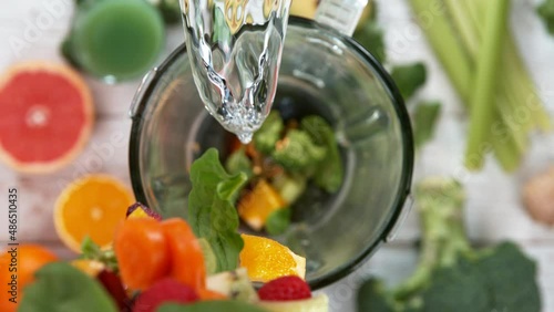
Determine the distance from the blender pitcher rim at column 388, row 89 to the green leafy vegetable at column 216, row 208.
17.4 cm
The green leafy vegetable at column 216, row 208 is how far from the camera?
51.3 cm
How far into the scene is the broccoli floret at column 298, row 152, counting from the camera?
72.0 cm
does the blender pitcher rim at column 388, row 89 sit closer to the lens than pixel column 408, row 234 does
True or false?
true
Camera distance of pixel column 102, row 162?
77.6 cm
